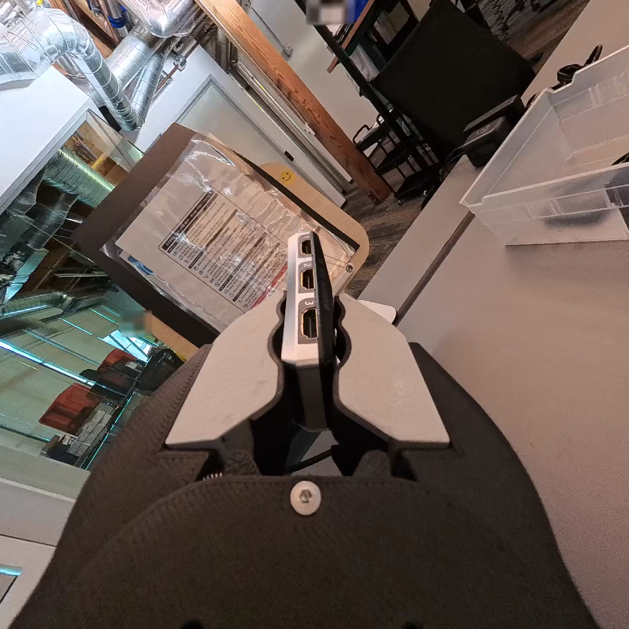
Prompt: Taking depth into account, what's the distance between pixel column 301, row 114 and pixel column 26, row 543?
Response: 4.5 metres

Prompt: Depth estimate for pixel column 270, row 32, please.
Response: 4.0 metres

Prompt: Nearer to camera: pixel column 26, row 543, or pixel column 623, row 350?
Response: pixel column 623, row 350

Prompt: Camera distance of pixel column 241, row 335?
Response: 0.1 metres

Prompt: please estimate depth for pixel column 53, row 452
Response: 2.6 metres

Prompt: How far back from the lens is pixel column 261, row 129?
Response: 3.6 metres

